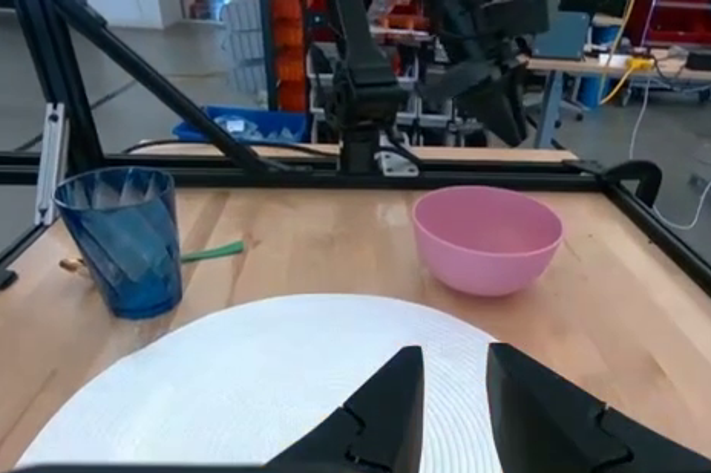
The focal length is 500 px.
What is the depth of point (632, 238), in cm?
62.4
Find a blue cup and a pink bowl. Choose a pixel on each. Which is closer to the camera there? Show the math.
Blue cup: pixel (118, 224), depth ≈ 38.9 cm
Pink bowl: pixel (489, 231), depth ≈ 54.9 cm
Depths: 38.9 < 54.9
Answer: blue cup
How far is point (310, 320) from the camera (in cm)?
44.6
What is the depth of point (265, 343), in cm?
41.7
